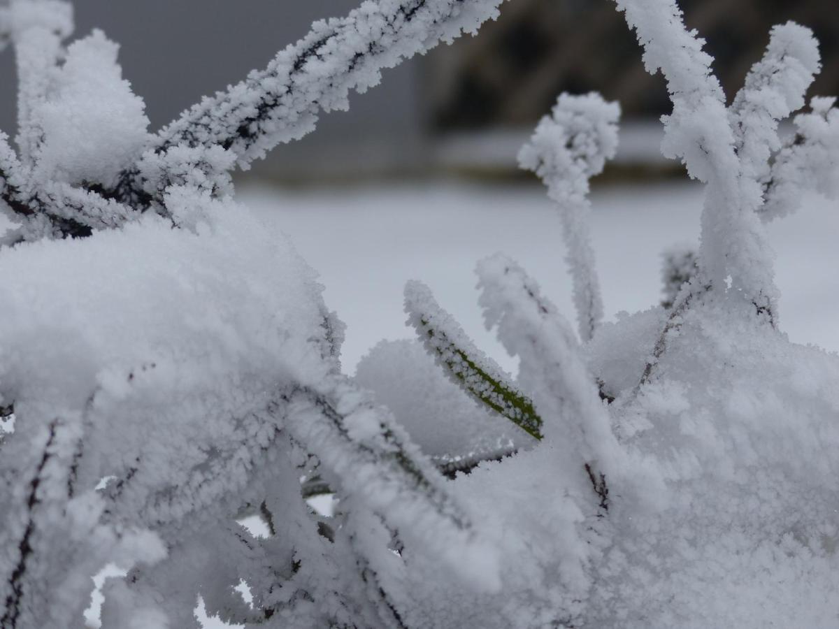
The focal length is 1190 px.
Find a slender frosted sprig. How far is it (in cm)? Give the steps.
Position in the image: (569, 185)
Opposite edges: (570, 95), (584, 340)
Size in the image = sqrt((584 - 570)^2 + (340 - 95)^2) = 245 px
Real size: about 4.0 cm
Depth = focal length * real size / size in the image = 1190 * 4.0 / 245 = 19.4 cm
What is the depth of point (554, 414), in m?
0.143
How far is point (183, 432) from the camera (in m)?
0.146
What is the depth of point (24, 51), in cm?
18.1
